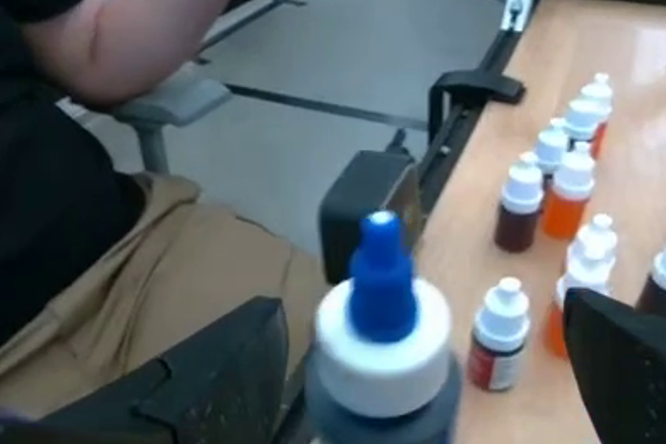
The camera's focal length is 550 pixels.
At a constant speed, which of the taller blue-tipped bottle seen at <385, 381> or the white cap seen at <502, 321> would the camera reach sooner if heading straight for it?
The taller blue-tipped bottle.

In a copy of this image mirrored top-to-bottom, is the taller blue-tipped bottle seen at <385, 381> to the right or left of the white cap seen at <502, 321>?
Left.

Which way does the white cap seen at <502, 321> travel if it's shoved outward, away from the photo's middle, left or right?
Right.

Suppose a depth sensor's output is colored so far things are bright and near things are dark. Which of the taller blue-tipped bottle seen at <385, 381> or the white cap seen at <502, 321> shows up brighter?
The white cap.

